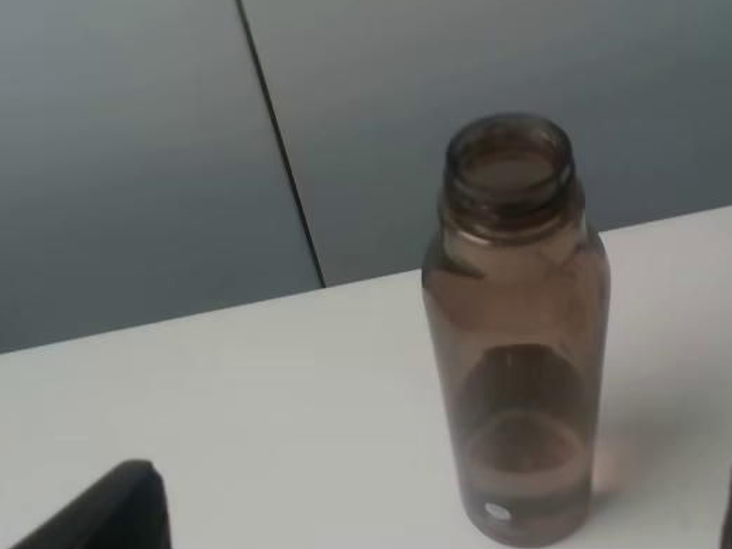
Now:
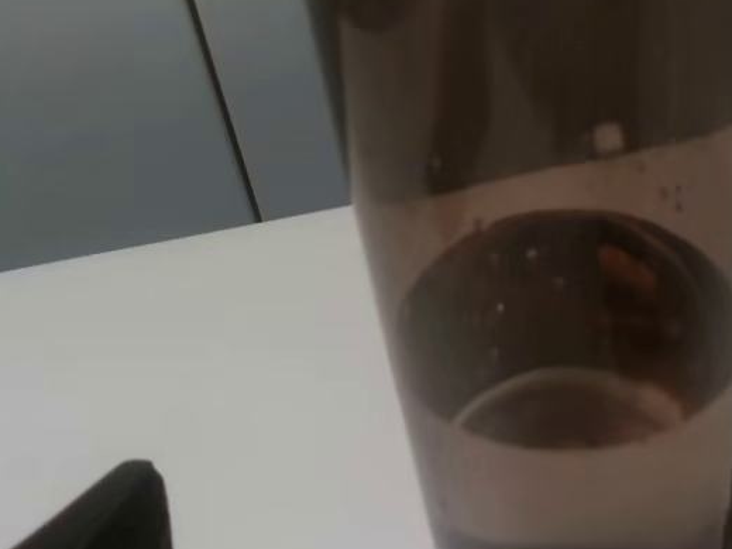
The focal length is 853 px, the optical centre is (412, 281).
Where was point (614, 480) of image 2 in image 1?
[540, 479]
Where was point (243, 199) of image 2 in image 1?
[300, 222]
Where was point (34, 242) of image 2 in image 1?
[153, 252]
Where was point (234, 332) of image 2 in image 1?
[336, 359]
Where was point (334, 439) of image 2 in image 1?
[401, 428]
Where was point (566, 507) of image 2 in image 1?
[521, 487]
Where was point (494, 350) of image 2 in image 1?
[496, 438]
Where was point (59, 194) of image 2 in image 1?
[173, 221]
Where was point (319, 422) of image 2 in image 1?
[392, 418]
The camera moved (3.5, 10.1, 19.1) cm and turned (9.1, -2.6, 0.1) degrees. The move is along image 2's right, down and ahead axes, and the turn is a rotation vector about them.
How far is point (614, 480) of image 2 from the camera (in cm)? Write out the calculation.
Same point in image 1: (540, 479)
Lens distortion: small
Without the rotation = (540, 479) rotated by (-9.1, 2.6, -0.1) degrees = (588, 631)
Parallax in y = 631 - 480 = 151 px
Pixels from centre = 631 - 281 = 350 px
Depth = (focal length × move down - pixels from centre × move ahead) / parallax = (853 × 10.1 - 350 × 19.1) / 151 = (8615.3 - 6685) / 151 = 1930.3 / 151 = 12.8 cm
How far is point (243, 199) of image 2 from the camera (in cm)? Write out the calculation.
Same point in image 1: (300, 222)
Lens distortion: small
Without the rotation = (300, 222) rotated by (-9.1, 2.6, -0.1) degrees = (339, 358)
Parallax in y = 358 - 199 = 159 px
Pixels from centre = 358 - 281 = 77 px
Depth = (focal length × move down - pixels from centre × move ahead) / parallax = (853 × 10.1 - 77 × 19.1) / 159 = (8615.3 - 1470.7) / 159 = 7144.6 / 159 = 44.9 cm
